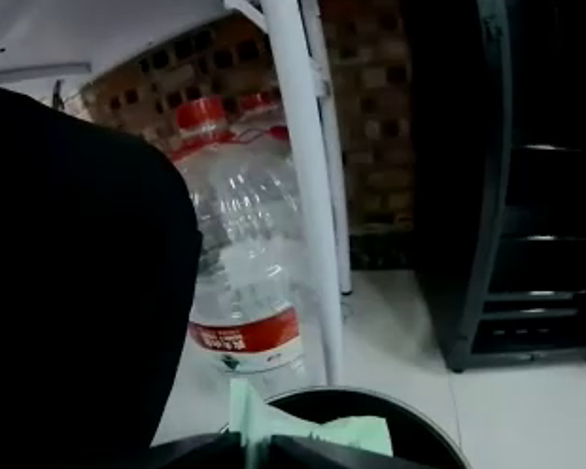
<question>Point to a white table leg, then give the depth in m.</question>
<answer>[292, 55], 0.249m</answer>
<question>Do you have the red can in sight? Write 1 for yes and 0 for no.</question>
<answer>0</answer>
